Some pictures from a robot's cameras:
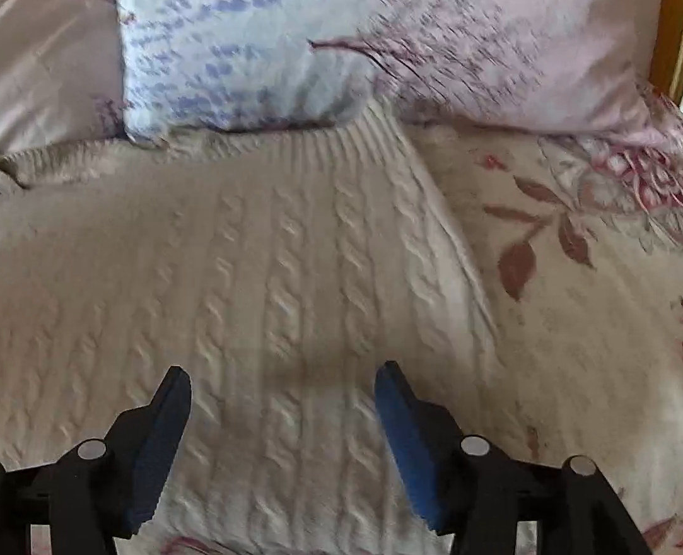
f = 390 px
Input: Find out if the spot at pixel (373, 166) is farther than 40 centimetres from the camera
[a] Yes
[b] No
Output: b
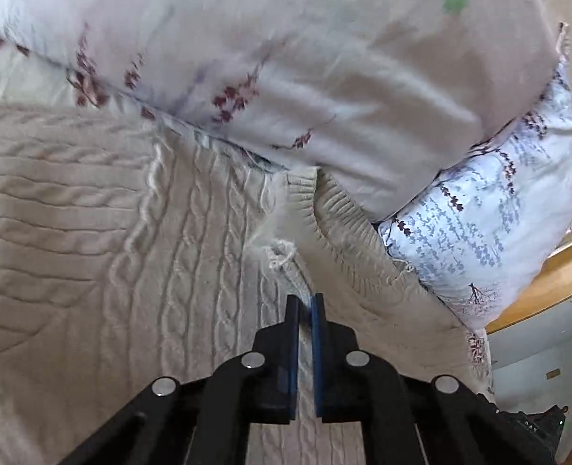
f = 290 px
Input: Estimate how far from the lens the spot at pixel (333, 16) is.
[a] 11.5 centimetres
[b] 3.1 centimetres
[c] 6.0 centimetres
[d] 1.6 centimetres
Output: a
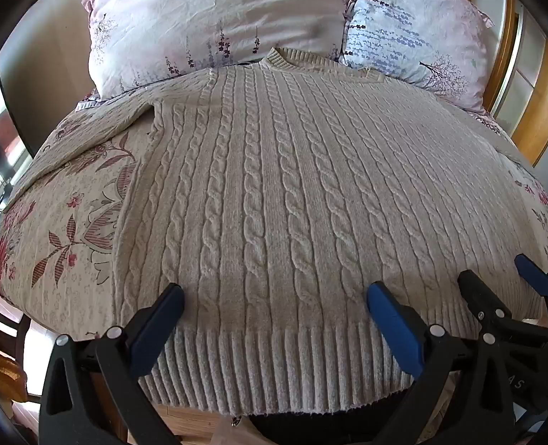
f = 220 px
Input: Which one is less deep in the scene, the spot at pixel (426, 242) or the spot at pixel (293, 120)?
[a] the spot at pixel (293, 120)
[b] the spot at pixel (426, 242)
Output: b
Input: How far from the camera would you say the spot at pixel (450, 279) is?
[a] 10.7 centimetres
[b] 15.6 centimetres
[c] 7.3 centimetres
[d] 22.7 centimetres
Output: a
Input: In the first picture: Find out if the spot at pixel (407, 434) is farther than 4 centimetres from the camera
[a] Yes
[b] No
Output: a
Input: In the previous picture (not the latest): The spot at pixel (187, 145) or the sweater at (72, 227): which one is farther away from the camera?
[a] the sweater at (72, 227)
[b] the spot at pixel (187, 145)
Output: b
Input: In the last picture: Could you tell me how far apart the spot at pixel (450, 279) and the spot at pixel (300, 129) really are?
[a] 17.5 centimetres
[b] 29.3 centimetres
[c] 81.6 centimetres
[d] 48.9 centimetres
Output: a
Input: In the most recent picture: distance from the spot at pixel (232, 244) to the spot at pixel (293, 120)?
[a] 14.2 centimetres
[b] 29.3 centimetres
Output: a
